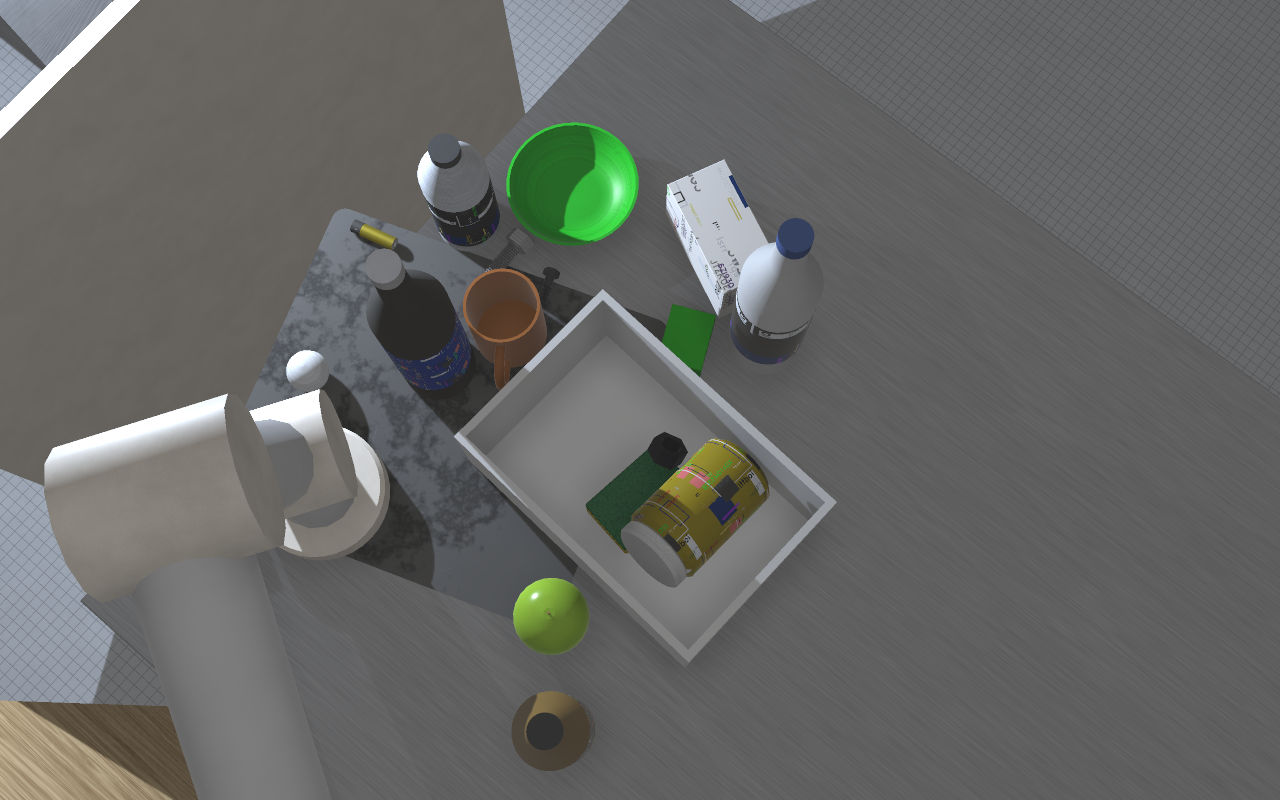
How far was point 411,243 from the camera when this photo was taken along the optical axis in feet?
4.560

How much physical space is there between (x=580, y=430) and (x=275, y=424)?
1.166 feet

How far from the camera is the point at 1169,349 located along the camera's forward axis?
4.457ft

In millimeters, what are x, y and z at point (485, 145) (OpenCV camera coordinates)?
(-268, -442, 2262)

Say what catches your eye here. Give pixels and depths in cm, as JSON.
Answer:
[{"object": "nut", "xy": [667, 450], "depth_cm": 127.1}, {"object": "box", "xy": [714, 230], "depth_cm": 130.7}]

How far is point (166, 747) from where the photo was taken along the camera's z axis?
5.299 ft

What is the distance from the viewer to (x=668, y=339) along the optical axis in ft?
4.382

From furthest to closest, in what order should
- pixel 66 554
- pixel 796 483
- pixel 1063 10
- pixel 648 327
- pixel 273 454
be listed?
pixel 1063 10 > pixel 648 327 > pixel 796 483 > pixel 273 454 > pixel 66 554

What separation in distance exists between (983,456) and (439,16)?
99.7 cm

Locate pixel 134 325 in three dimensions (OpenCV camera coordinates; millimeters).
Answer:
(-657, -97, 1693)

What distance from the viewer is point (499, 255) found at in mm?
1370

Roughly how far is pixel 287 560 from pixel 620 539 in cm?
33.7

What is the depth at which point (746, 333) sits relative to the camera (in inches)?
49.16

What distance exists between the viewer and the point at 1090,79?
237.4 cm

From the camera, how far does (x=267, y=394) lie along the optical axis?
4.431 ft

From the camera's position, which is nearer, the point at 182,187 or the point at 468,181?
the point at 468,181

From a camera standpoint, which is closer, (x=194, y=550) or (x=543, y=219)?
(x=194, y=550)

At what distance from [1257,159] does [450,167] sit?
5.611 ft
